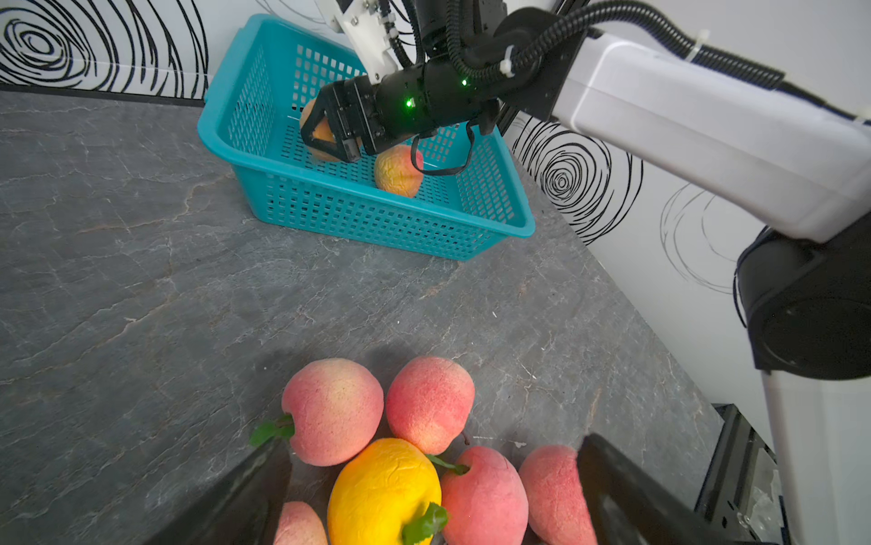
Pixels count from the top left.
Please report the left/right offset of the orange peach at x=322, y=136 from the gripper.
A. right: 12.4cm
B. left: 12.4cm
B. left: 12.4cm
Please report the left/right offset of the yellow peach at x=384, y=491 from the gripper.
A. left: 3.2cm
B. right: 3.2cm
A. left: 3.2cm
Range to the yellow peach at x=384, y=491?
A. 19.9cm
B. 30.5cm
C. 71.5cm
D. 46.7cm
A. 19.9cm
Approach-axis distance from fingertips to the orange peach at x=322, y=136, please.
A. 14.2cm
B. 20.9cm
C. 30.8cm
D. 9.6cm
C. 30.8cm
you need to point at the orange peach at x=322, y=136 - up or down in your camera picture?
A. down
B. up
B. up
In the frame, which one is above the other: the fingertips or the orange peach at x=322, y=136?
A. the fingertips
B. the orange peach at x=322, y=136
B. the orange peach at x=322, y=136
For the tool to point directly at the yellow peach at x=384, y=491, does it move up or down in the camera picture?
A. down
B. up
A. down
